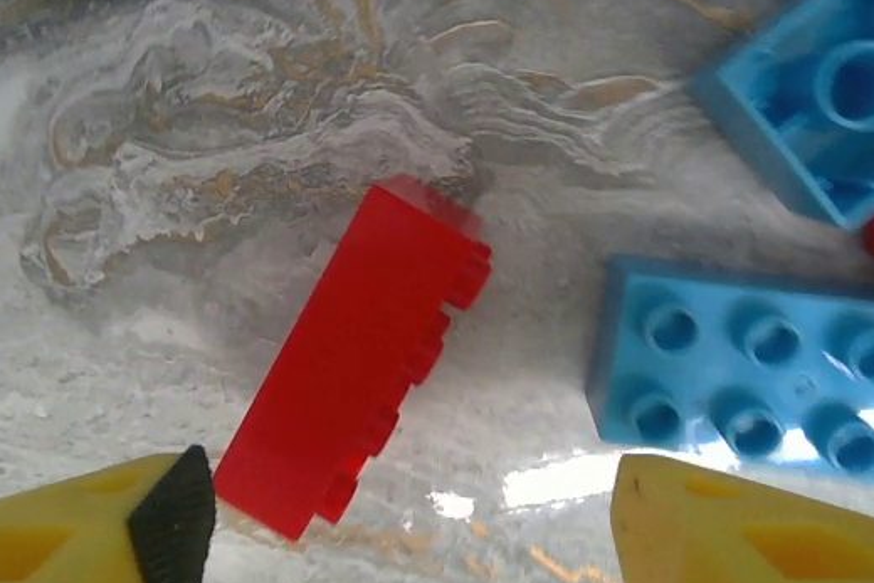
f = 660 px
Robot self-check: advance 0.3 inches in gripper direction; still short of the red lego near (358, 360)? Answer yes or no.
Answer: Yes.
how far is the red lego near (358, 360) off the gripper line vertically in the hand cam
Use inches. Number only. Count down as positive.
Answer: -0.3
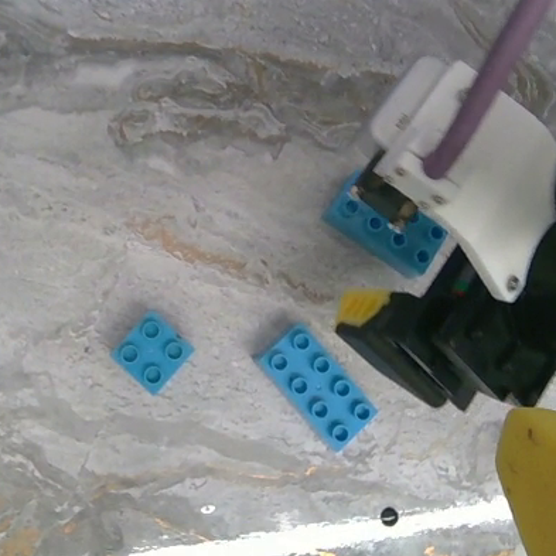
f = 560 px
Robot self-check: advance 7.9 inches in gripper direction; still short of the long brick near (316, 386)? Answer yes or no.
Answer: No.
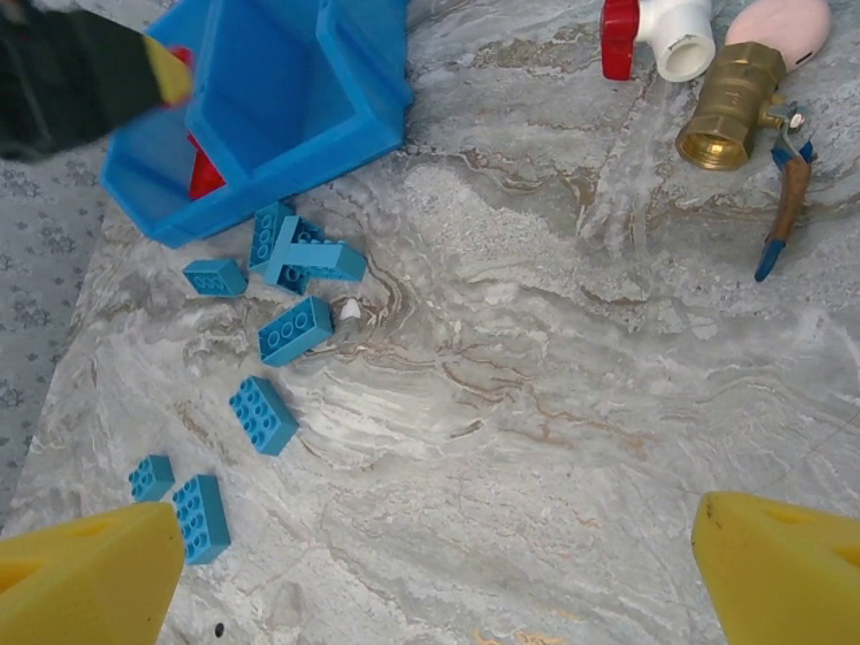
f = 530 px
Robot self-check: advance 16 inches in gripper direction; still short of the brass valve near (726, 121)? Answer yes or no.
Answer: No.
